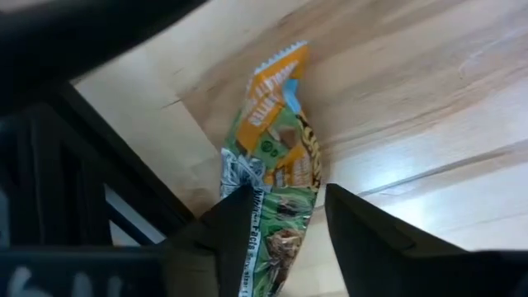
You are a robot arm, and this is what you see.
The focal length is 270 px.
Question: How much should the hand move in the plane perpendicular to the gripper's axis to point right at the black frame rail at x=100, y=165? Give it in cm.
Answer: Before approaching the black frame rail at x=100, y=165, the arm must first move 6.9 centimeters to the left and 1.9 centimeters up.

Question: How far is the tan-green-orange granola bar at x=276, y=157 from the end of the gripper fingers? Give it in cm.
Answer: The distance separating the tan-green-orange granola bar at x=276, y=157 from the fingertips is 3.0 centimeters.

